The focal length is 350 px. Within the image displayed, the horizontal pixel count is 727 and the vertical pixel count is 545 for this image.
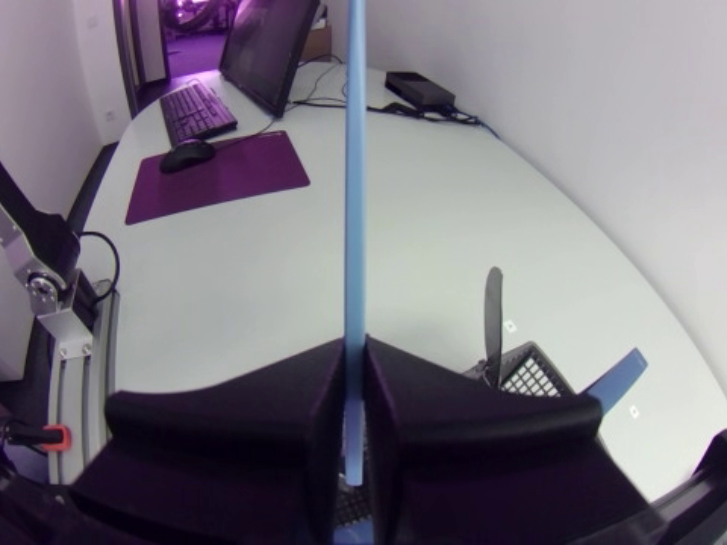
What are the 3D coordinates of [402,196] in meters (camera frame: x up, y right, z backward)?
(0.136, 0.069, -0.604)

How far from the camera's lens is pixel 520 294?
468 millimetres

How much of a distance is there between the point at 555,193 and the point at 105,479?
0.825 meters

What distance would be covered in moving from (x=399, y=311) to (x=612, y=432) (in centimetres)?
33.7

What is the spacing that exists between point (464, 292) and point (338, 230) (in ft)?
0.690

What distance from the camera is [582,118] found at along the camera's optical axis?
0.580 metres

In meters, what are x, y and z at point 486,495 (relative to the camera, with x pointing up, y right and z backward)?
(-0.033, 0.018, -0.040)

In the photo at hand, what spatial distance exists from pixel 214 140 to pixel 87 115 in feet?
7.028

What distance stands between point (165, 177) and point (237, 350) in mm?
437

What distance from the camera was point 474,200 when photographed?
61.9 centimetres

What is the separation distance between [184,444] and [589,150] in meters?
0.803

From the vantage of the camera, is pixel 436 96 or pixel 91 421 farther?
pixel 436 96

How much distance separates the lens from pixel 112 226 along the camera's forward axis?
495 millimetres

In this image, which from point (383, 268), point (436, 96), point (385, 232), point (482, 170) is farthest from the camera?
point (436, 96)

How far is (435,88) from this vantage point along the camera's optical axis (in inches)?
36.21

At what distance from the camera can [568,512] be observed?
3.3cm

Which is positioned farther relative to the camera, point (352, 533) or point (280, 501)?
point (352, 533)

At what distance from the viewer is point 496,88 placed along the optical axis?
793 millimetres

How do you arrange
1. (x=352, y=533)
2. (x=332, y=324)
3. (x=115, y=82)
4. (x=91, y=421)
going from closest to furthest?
(x=352, y=533)
(x=91, y=421)
(x=332, y=324)
(x=115, y=82)

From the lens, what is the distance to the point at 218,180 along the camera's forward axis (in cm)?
59.6

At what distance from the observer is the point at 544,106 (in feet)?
2.189

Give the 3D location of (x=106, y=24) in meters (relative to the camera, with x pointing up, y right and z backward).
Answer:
(1.705, -1.803, -1.411)

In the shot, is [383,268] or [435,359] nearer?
[435,359]
